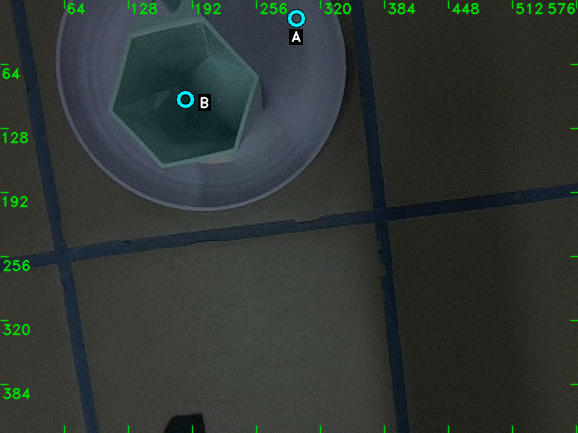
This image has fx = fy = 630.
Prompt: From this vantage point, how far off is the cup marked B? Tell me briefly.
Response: Depth: 18.1 in.

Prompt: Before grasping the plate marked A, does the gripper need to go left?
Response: yes

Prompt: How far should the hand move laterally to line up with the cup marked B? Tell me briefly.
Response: 5.2 in left, more or less.

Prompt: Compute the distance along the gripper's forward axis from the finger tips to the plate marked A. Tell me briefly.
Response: 12.2 in forward.

